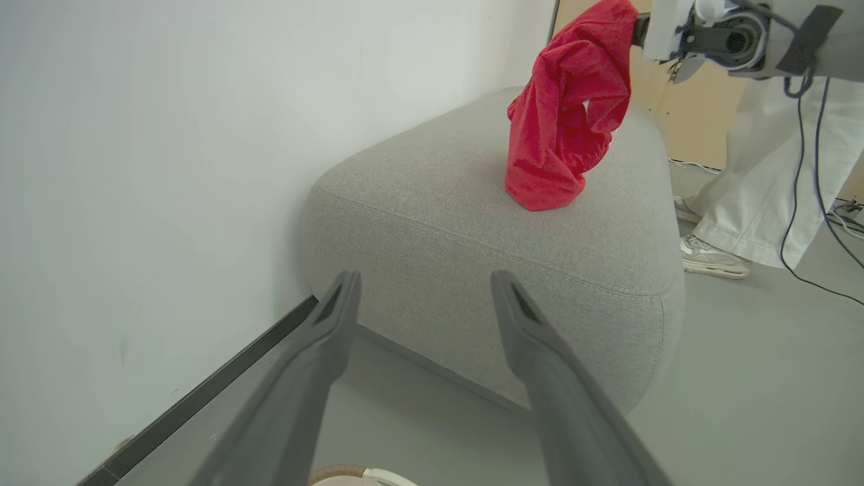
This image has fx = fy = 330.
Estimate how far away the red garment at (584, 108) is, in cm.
36.0
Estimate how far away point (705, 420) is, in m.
0.55
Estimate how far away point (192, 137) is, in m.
0.38
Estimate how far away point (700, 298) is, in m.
0.82
